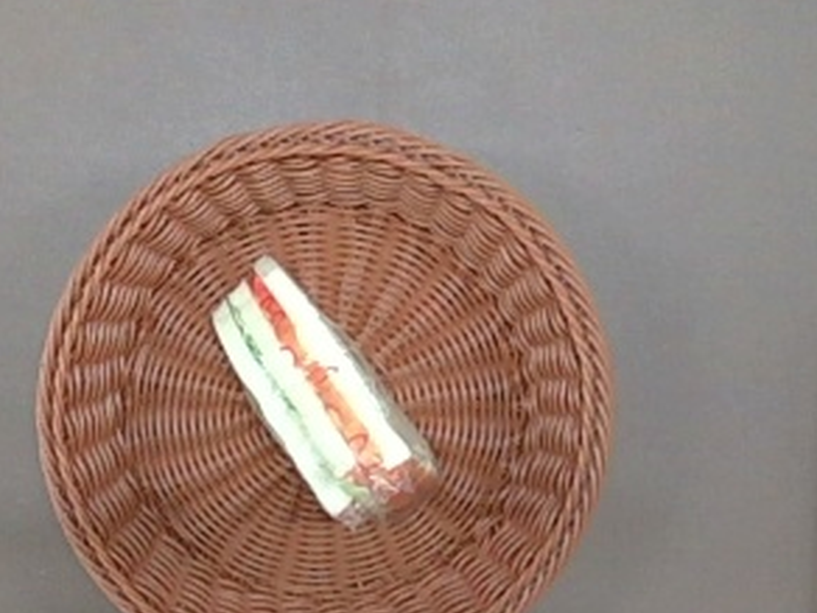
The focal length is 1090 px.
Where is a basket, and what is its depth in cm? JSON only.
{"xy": [144, 513], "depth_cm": 60.4}
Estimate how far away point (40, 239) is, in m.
0.595
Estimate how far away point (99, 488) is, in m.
0.584
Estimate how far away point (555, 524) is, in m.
0.567
